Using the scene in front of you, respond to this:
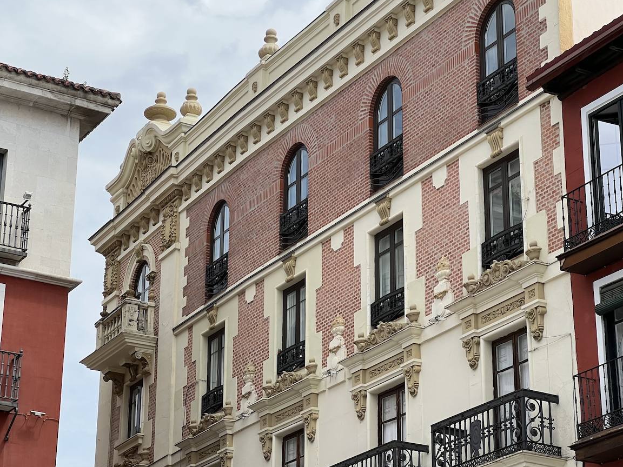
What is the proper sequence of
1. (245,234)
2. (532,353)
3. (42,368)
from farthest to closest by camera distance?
(245,234)
(42,368)
(532,353)

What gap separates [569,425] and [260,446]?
889cm

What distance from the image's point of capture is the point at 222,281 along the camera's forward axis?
3075 cm

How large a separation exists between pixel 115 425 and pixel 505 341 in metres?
14.6

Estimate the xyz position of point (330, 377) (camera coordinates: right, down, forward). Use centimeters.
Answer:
(35, 269, 2574)

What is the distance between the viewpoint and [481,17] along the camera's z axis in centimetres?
2429

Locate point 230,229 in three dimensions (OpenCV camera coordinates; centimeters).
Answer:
(-181, -9, 3075)

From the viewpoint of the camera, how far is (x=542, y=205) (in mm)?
21717

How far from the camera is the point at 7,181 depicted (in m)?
25.9

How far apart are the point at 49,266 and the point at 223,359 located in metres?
5.58

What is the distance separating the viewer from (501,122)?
23.0 m

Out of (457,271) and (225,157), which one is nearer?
(457,271)

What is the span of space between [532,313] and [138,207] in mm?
15758

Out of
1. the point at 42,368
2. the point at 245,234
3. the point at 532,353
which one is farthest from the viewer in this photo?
the point at 245,234

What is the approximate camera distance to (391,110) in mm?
26321

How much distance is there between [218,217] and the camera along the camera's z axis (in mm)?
31722

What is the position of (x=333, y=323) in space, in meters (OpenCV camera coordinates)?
(0.42, 1.71, 26.12)

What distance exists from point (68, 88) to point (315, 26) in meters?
5.51

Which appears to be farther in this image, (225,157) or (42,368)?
(225,157)

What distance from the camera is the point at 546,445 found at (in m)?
20.0

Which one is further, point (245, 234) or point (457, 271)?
point (245, 234)

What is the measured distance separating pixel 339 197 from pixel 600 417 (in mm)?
9211

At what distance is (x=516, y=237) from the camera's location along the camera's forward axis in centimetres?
2213
